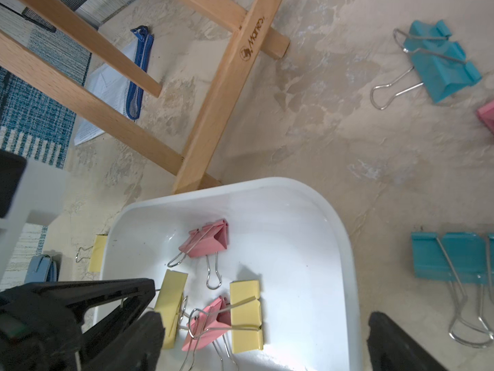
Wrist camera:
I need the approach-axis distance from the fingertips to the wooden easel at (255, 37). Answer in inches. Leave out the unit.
6.7
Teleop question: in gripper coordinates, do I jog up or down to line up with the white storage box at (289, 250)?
down
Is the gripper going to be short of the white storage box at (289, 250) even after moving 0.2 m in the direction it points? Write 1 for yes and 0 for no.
0
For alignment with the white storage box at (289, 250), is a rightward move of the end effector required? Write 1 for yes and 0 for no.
1
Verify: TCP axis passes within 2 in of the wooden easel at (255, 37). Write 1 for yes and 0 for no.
0
